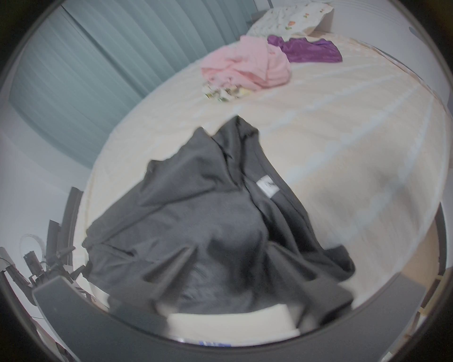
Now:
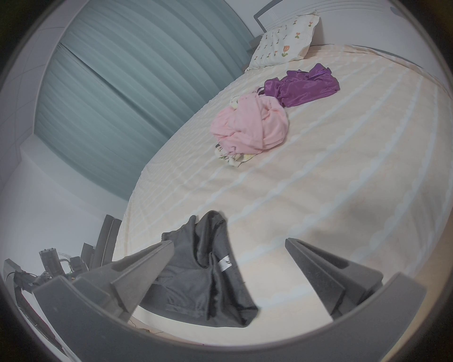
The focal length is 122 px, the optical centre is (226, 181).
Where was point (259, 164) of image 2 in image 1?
[259, 98]
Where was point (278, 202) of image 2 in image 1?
[287, 129]
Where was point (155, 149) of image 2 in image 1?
[127, 111]
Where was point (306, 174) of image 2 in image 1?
[316, 107]
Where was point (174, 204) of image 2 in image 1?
[143, 152]
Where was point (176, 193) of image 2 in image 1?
[147, 140]
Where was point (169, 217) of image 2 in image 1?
[135, 168]
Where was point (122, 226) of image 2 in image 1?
[84, 195]
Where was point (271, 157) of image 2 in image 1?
[273, 93]
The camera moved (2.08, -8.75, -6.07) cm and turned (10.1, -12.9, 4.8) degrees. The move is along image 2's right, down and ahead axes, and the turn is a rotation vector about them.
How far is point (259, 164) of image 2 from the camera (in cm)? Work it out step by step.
Match in image 1: (259, 98)
Lens distortion: too large to triangulate
Estimated depth ≈ 26.4 cm
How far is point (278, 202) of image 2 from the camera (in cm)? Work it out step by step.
Match in image 1: (287, 129)
Lens distortion: too large to triangulate
Estimated depth ≈ 19.6 cm
